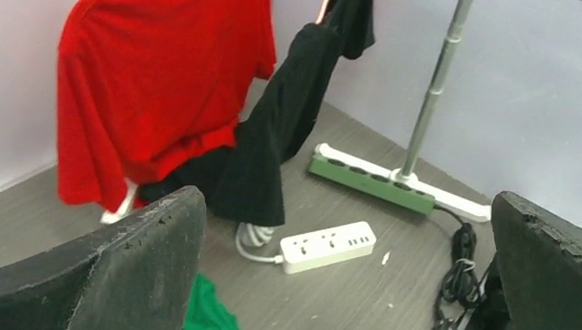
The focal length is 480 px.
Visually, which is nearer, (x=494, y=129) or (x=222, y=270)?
(x=222, y=270)

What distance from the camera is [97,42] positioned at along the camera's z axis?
0.593 metres

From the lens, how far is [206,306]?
686mm

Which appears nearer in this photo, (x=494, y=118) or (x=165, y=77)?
(x=165, y=77)

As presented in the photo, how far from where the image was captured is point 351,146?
3.358 feet

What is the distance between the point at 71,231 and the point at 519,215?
79.8 centimetres

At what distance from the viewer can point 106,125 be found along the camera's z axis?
672 millimetres

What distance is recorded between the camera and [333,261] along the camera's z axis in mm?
797

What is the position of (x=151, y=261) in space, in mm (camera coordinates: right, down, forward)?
(-31, 22, 114)

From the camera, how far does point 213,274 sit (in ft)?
2.519

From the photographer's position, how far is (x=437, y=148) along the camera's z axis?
3.337 feet

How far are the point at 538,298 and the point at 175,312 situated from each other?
89 millimetres

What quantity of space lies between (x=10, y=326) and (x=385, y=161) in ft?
3.155

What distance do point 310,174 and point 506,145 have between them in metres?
0.399

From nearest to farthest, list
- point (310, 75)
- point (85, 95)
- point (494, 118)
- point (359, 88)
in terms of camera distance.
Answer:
point (85, 95), point (310, 75), point (494, 118), point (359, 88)

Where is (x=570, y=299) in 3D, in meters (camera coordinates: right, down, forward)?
(0.054, 0.026, 0.088)

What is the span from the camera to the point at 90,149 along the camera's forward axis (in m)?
0.653

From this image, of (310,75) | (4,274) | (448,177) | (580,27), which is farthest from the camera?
(448,177)

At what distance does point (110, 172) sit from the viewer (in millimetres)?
685

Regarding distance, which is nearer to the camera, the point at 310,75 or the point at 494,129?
the point at 310,75

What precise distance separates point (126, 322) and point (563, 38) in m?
0.848

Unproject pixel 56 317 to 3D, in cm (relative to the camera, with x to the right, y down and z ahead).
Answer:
(-3.6, 2.4, 8.1)

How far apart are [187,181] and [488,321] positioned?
540 millimetres
